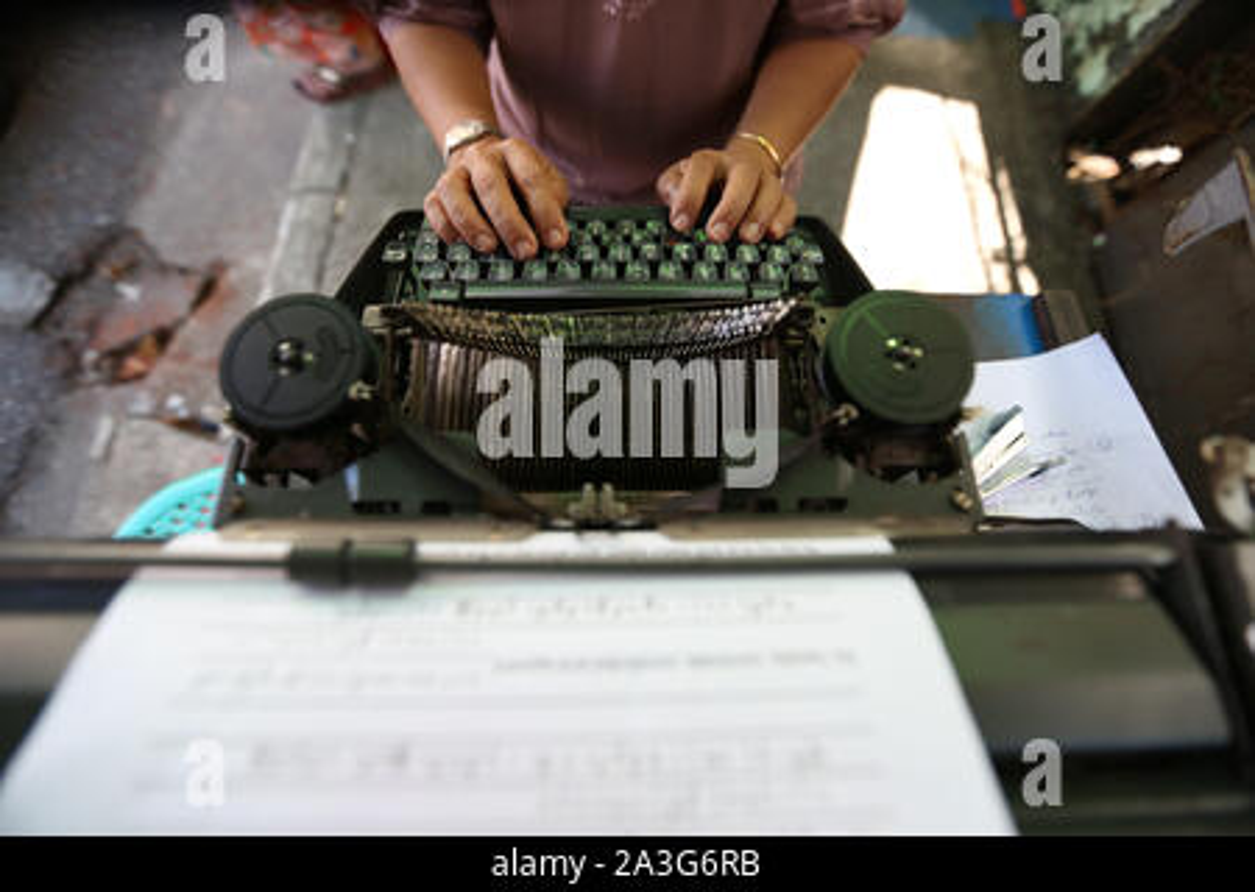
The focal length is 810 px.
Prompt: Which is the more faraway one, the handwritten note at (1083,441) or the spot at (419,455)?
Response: It's the handwritten note at (1083,441).

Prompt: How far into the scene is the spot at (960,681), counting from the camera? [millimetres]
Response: 317 millimetres from the camera.

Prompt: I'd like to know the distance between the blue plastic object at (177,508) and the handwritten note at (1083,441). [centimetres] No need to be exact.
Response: They're about 69 centimetres apart.

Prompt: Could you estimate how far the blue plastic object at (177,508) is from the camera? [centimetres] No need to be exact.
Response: The camera is 66 centimetres from the blue plastic object at (177,508).

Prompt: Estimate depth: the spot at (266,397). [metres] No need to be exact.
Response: It's 0.37 metres away.

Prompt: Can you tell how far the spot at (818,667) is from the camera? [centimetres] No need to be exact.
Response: 31 centimetres.

